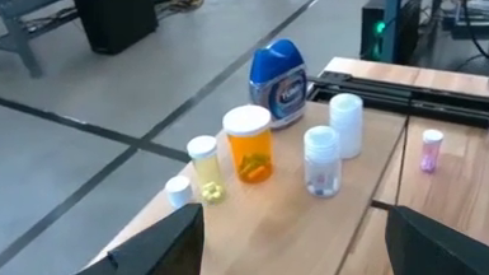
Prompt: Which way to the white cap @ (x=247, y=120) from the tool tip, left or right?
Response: left

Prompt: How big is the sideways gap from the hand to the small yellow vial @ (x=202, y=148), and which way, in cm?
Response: 6.8 centimetres to the left

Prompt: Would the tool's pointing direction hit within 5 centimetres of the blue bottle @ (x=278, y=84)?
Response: yes

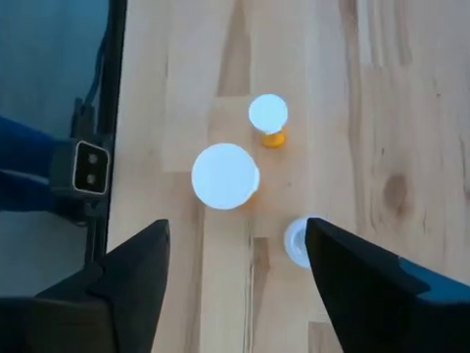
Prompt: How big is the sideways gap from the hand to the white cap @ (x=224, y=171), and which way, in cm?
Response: 0.2 centimetres to the left

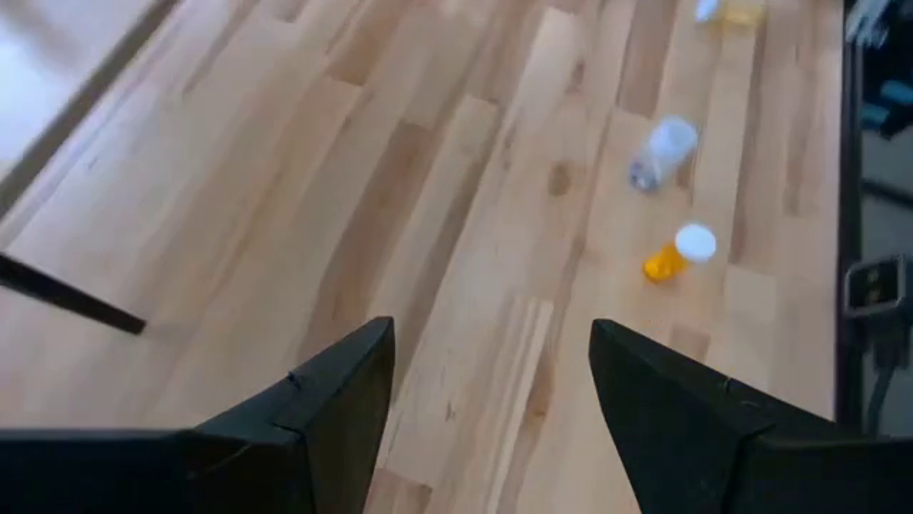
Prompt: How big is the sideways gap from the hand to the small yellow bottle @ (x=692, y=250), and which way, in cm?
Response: 15.3 centimetres to the right

